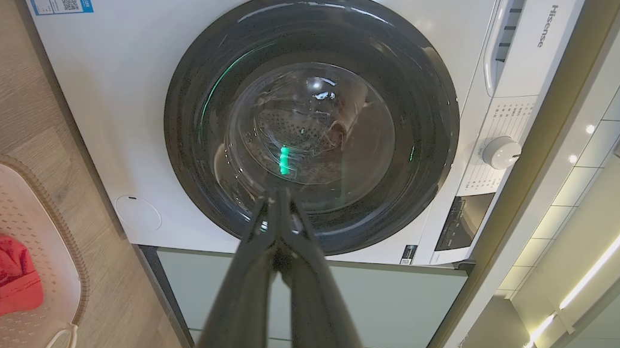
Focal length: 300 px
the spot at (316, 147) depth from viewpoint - 0.54 metres
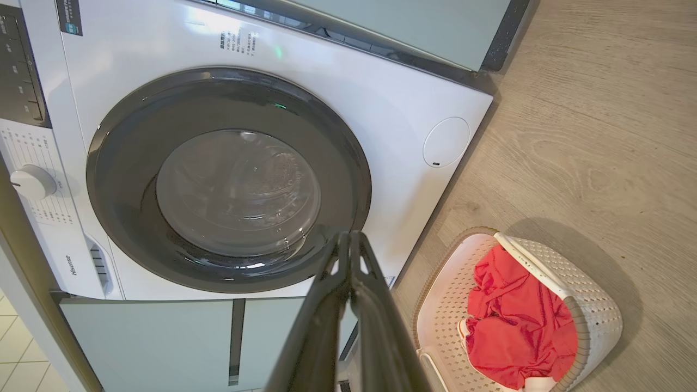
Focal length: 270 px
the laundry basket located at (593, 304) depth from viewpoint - 0.30 metres
